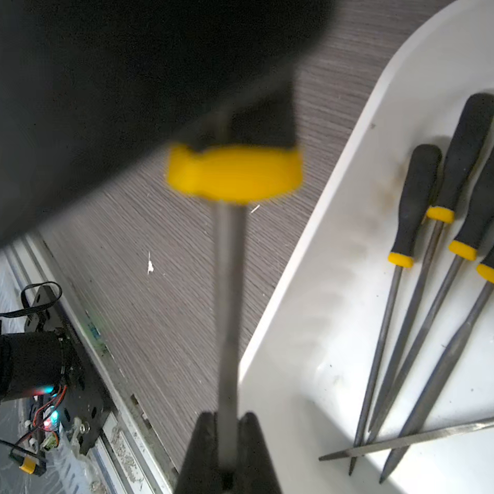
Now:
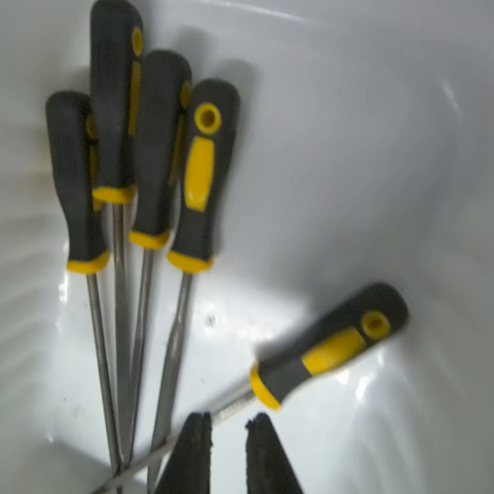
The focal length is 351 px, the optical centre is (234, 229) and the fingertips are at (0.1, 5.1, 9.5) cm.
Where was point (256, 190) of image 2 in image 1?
out of view
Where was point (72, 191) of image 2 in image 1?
[411, 206]
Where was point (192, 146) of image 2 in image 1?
out of view
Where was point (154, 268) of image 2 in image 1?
[459, 275]
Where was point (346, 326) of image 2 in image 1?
out of view
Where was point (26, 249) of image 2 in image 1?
[358, 239]
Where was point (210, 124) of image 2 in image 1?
out of view
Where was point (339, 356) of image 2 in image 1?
out of view
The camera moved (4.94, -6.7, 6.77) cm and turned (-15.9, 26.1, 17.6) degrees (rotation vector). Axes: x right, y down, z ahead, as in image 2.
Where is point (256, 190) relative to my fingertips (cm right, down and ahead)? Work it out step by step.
Same point in image 1: out of view, so can't triangulate
Estimated depth ≈ 12.6 cm
Right of the camera = (x - centre x) * depth / focal length = (256 - 234) * 12.6 / 351 = 0.8 cm
Down from the camera = (y - centre y) * depth / focal length = (190 - 229) * 12.6 / 351 = -1.4 cm
Offset = (right, down, depth) - fingertips = (0.8, -1.4, 12.6) - (0.1, 5.1, 9.5) = (0.7, -6.5, 3.1) cm
Between the fingers? no
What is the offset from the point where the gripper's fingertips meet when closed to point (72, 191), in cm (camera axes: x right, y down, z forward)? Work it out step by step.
Same point in image 1: (411, 206)
Lens distortion: small
With the camera's turn undone = (411, 206) rotated by (15.9, -26.1, -17.6) degrees = (216, 84)
Disparity in x = 216 - 72 = 144 px
Pixels from centre = 216 - 234 = -18 px
Depth = (focal length * move right - pixels from centre * move ahead) / disparity = (351 * 4.94 - (-18) * 6.77) / 144 = (1733.94 - (-121.86)) / 144 = 1855.8 / 144 = 12.9 cm
Right of the camera = (x - centre x) * depth / focal length = (72 - 234) * 12.9 / 351 = -6.0 cm
Down from the camera = (y - centre y) * depth / focal length = (191 - 229) * 12.9 / 351 = -1.4 cm
Offset = (right, down, depth) - fingertips = (-6.0, -1.4, 12.9) - (0.1, 5.1, 9.5) = (-6.1, -6.5, 3.4) cm
Between the fingers? no
